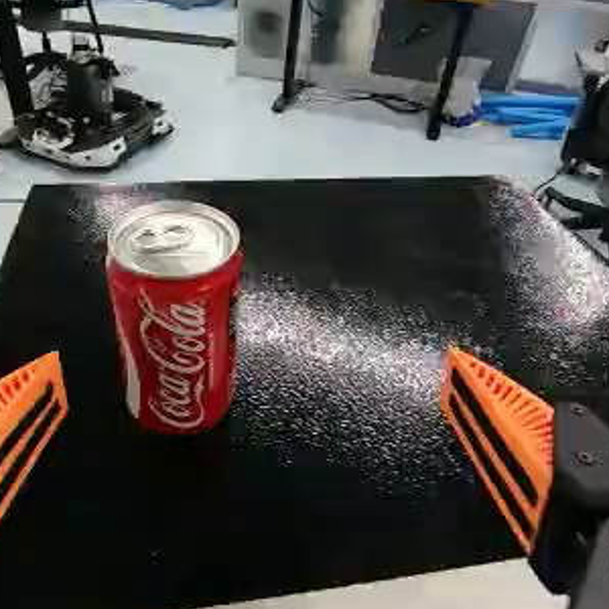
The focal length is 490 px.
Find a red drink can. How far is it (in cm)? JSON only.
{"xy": [173, 325], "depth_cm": 20.7}
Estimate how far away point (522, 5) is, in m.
2.67
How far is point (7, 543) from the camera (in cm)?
20.1
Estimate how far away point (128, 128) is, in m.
2.16
